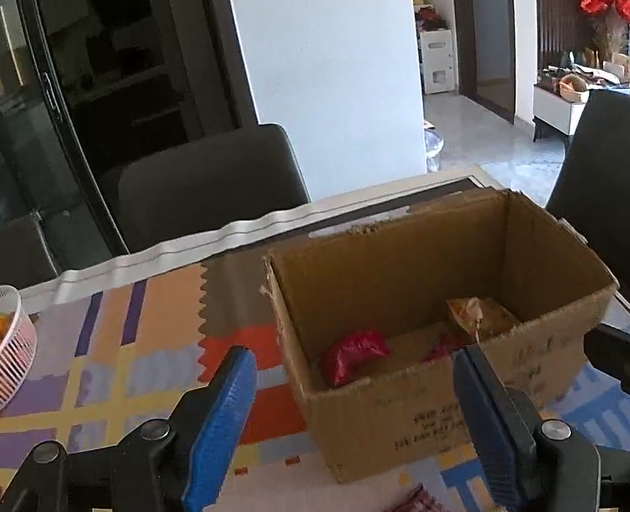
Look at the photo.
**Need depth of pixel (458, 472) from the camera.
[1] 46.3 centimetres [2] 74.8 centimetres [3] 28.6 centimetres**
3

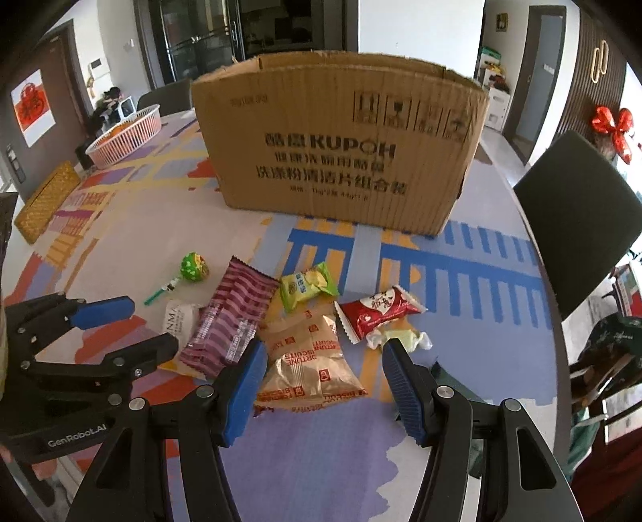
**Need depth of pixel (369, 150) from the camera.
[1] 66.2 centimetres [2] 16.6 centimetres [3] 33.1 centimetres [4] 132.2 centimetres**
2

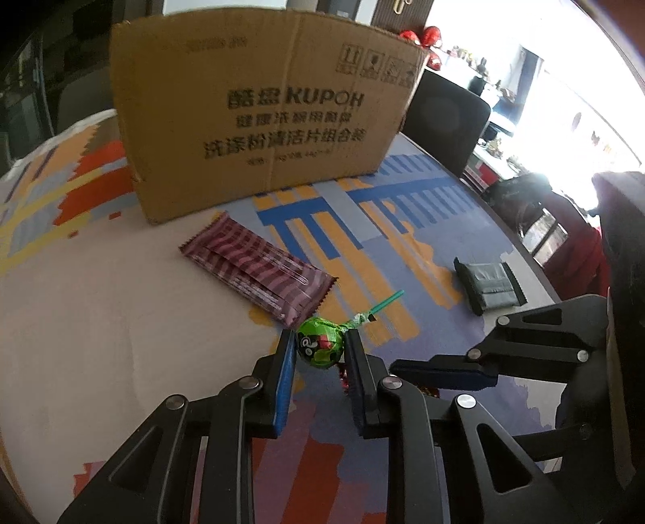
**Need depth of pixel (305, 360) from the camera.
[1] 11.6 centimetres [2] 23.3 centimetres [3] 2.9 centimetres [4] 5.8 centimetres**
1

